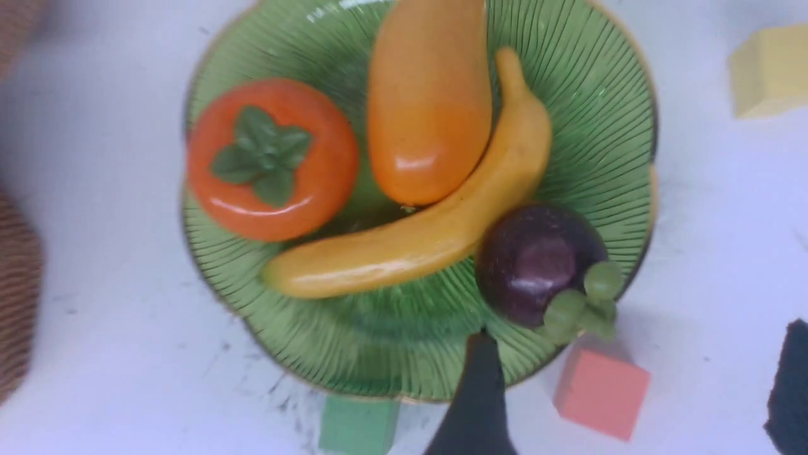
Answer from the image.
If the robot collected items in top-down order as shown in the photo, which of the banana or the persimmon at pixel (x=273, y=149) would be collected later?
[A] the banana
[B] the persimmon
[A] the banana
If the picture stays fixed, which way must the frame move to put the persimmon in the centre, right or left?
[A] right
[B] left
[B] left
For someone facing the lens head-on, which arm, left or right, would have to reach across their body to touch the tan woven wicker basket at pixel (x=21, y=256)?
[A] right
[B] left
[B] left
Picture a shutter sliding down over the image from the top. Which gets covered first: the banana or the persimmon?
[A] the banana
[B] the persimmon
[B] the persimmon
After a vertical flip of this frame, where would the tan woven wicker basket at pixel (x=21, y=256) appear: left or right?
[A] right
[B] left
[B] left
